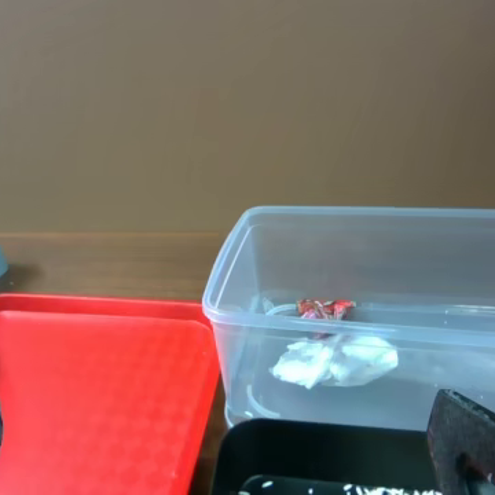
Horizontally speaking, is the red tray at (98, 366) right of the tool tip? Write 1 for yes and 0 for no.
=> 0
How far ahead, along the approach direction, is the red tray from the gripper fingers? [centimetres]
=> 23.7 cm.
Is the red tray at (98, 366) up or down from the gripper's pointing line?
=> Down.
